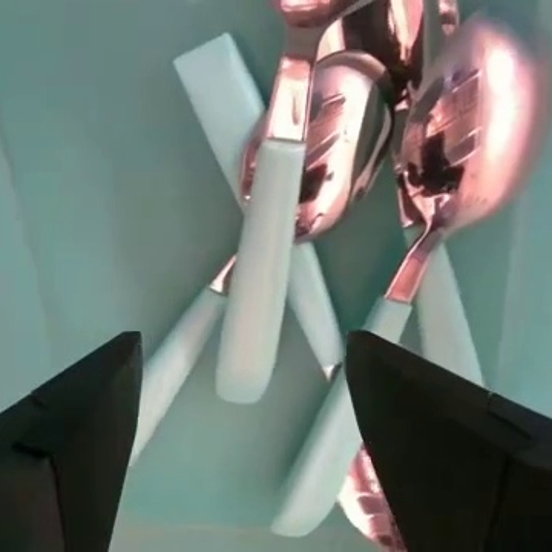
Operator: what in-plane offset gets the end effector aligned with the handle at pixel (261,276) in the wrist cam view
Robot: Right 4 millimetres, up 5 millimetres
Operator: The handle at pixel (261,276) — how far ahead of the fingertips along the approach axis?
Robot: About 36 millimetres
